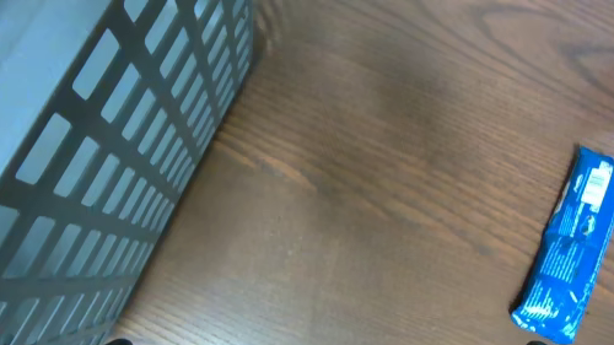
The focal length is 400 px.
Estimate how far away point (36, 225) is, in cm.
15.5
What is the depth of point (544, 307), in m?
0.361
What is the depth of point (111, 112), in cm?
16.7
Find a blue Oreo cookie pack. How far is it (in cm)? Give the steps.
Position in the image: (576, 235)
Endpoints: (539, 335), (609, 158)
Size in pixels = √((609 - 539)² + (335 - 158)²) = 190 px
Real size ≈ 18.5 cm
Distance = focal length × real size / size in pixels = 400 × 18.5 / 190 = 38.9 cm
